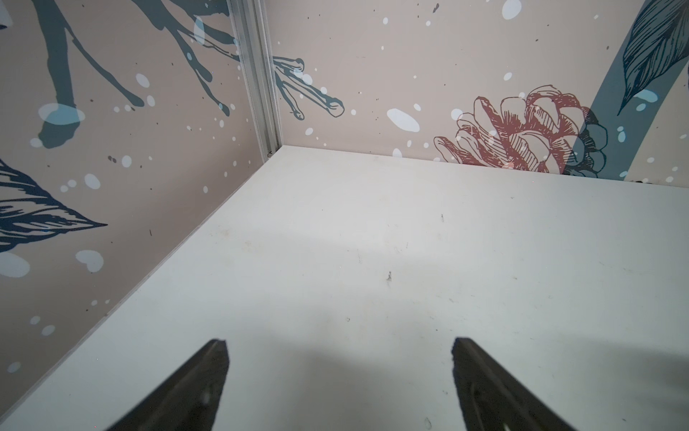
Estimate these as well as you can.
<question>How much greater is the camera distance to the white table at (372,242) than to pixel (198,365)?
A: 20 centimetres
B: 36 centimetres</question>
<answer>A</answer>
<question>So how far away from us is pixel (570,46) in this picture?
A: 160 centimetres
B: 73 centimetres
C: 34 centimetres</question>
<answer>C</answer>
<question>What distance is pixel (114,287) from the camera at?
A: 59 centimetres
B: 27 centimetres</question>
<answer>B</answer>
